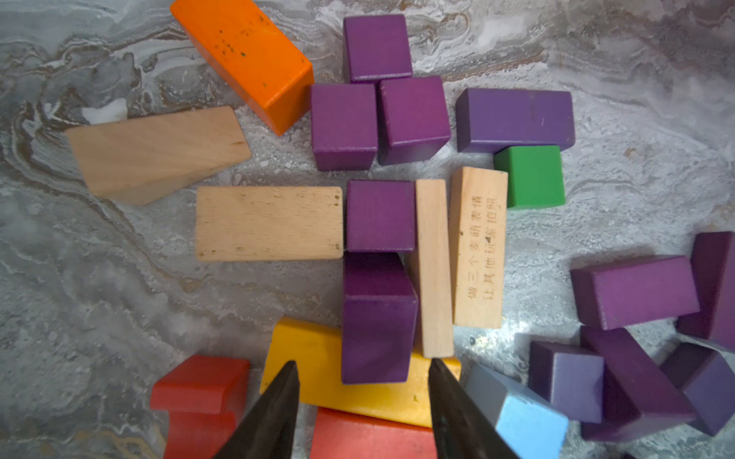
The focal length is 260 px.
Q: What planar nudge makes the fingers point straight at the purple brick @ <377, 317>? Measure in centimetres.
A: Right 0.5 centimeters; up 1.1 centimeters.
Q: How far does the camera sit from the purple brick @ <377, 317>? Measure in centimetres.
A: 10.2 centimeters.
